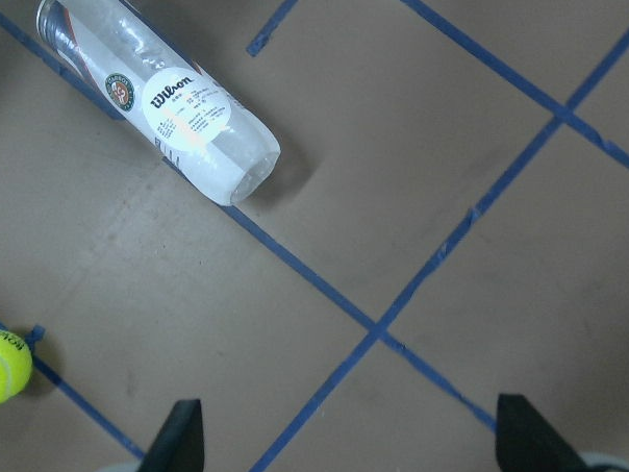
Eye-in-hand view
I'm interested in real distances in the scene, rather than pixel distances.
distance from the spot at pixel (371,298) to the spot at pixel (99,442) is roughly 30 cm
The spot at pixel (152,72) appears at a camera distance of 37 cm.
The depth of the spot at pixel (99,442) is 46 cm.
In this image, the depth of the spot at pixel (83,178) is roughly 45 cm.
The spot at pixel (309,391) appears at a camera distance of 43 cm.
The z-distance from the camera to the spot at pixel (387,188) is 41 cm.
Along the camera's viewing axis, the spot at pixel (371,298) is 42 cm out.
